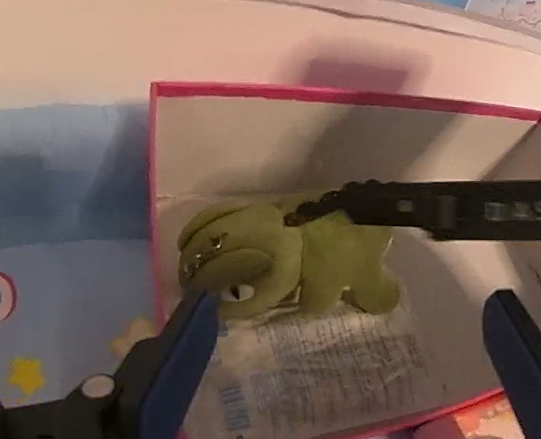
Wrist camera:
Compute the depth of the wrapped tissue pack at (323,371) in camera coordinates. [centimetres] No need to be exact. 23
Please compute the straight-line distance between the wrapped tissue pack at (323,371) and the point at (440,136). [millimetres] 175
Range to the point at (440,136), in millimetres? 284
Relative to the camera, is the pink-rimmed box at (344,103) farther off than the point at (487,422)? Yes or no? yes
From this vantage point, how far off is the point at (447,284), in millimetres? 286
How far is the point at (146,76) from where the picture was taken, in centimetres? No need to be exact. 26
